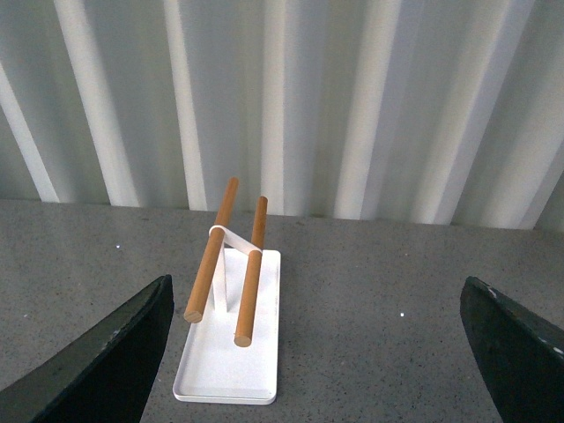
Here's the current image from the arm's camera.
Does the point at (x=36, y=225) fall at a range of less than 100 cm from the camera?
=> Yes
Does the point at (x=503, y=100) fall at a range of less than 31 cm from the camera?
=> No
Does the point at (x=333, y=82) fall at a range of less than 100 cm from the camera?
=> Yes
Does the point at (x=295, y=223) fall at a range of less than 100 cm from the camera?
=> Yes
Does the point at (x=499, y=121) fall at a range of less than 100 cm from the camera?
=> Yes
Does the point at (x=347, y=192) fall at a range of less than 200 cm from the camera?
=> Yes
